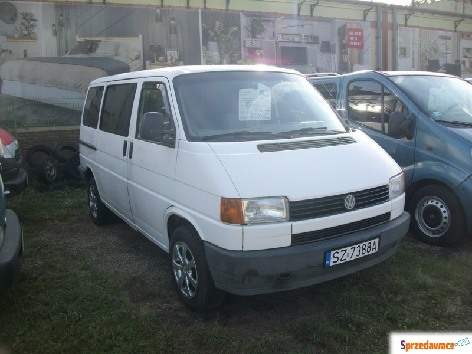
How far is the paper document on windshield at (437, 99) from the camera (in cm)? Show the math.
Edges: (439, 88), (439, 112)
Real size ≈ 30.2 cm
Apparent size = 112 − 88 = 24 px
Focal length ≈ 440 px
Depth = focal length × real size / apparent size = 440 × 30.2 / 24 = 553.7 cm
